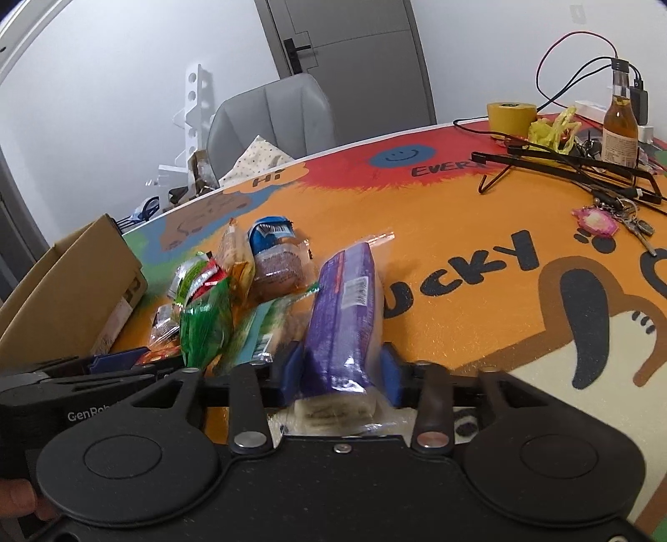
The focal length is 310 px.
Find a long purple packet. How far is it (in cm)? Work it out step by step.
Pixel: (345, 309)
Edges: (311, 318), (382, 323)
Size in pixels = sqrt((382 - 311)^2 + (323 - 318)^2) = 71 px
Real size ≈ 3.5 cm
Distance = focal length * real size / size in pixels = 310 * 3.5 / 71 = 15.3 cm
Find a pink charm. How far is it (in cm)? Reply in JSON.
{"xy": [595, 220], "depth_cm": 20.4}
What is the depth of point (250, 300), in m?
0.227
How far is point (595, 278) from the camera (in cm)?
16.5
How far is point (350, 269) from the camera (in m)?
0.170
